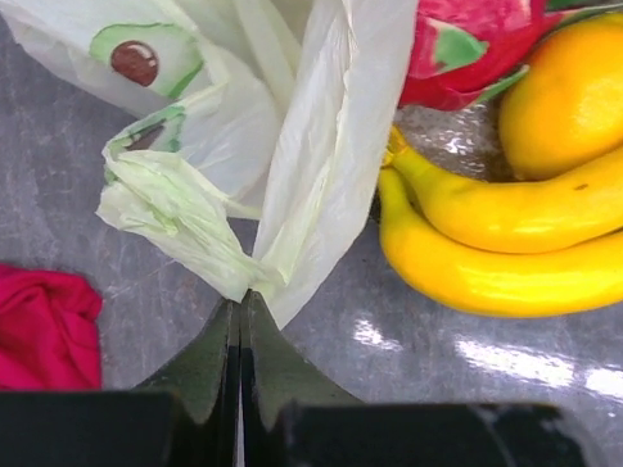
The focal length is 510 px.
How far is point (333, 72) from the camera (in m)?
0.17
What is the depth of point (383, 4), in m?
0.17
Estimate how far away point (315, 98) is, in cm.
16.8
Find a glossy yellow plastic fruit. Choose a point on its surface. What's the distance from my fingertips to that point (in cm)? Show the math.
Where the fingertips would meet: at (241, 302), depth ~ 14.9 cm
Glossy yellow plastic fruit: at (581, 101), depth ~ 24.2 cm
Ahead = object depth - fingertip depth = 24.2 - 14.9 = 9.3 cm
Right of the fingertips ~ 16.4 cm
Down from the fingertips ~ -8.5 cm
Straight-line distance = sqrt(ahead**2 + right**2 + down**2) = sqrt(9.3**2 + 16.4**2 + (-8.5)**2) = 20.7 cm
